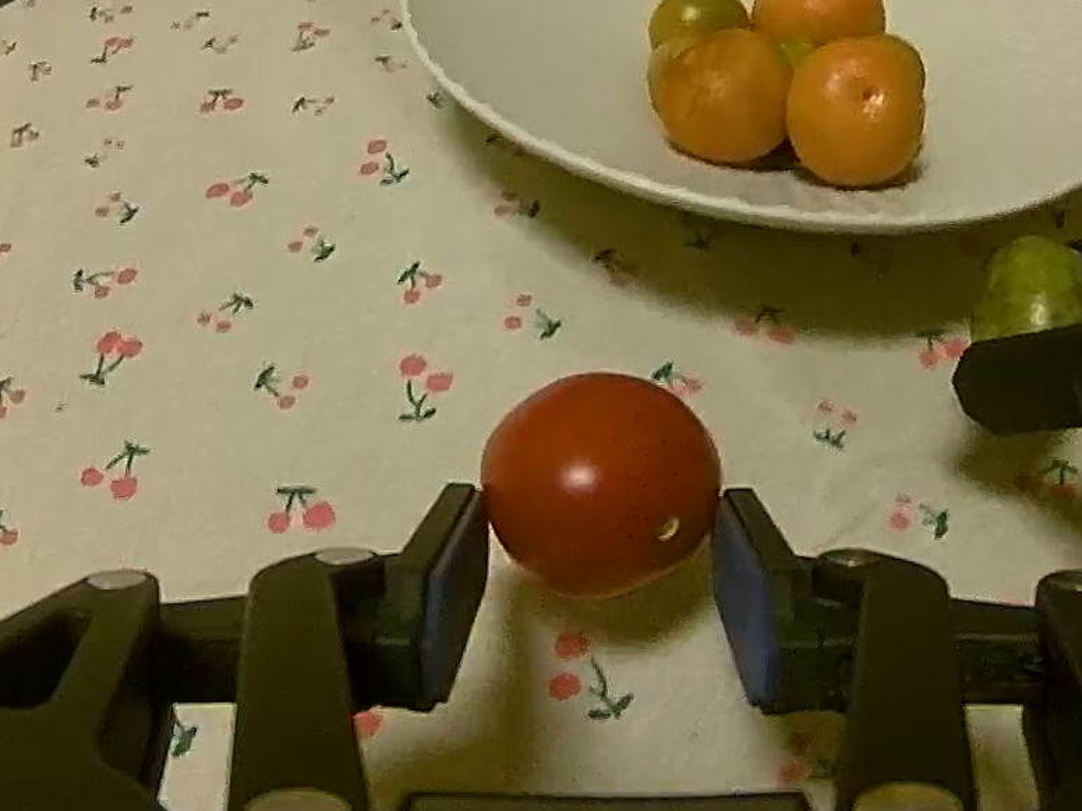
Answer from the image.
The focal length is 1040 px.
If the fruit at pixel (1033, 284) were pushed straight away from the red tomato at pixel (600, 485), which way would it move from the camera's view, right or left? -> right
Pulling a string tight with the fruit at pixel (1033, 284) as the anchor and the red tomato at pixel (600, 485) as the far end, which way does it stretch in the image, left or right? -> left
